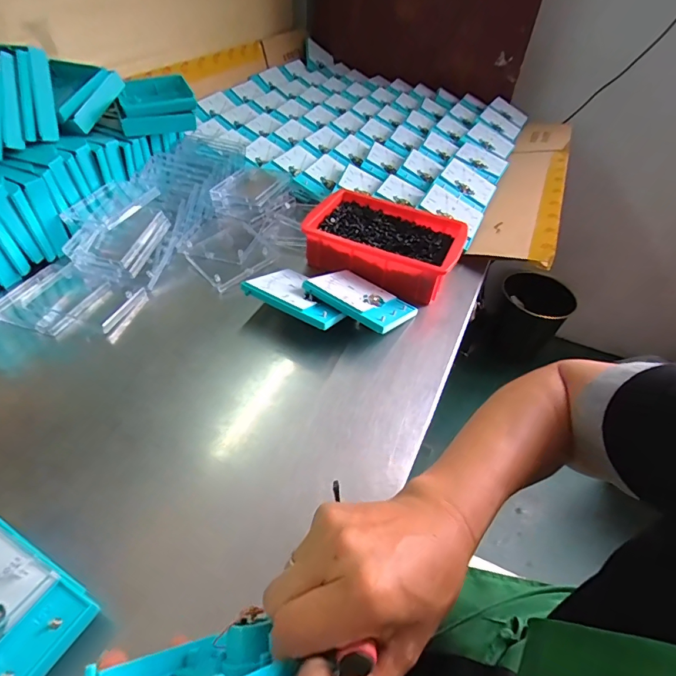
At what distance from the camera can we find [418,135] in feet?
2.85

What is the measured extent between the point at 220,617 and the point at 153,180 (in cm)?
56.8

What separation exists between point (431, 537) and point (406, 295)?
0.37 metres

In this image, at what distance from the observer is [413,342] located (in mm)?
499

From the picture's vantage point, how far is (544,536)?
3.427 feet

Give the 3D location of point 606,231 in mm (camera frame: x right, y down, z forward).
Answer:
(818, -324, 1294)

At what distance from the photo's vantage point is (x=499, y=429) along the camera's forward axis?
312mm

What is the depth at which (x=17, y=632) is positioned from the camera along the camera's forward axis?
25.3 cm

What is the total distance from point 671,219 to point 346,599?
59.12 inches

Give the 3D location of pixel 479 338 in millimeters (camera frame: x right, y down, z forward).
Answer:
(565, 4, 1693)

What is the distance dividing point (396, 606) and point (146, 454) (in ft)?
0.87

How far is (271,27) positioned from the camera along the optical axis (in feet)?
3.25

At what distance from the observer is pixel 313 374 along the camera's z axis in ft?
1.50

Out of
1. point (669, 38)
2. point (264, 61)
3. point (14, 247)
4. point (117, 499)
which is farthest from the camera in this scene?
point (669, 38)

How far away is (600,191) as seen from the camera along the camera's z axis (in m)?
1.17

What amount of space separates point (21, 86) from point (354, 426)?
55.1cm

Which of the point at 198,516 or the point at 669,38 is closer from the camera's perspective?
the point at 198,516

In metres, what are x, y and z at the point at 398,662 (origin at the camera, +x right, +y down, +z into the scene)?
(0.029, 0.156, 0.204)

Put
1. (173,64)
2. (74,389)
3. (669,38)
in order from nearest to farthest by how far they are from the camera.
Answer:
1. (74,389)
2. (173,64)
3. (669,38)

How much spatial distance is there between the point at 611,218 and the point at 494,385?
23.68 inches

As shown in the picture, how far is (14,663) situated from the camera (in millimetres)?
244

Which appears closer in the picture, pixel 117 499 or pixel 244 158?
pixel 117 499

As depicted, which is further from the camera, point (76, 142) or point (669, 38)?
point (669, 38)
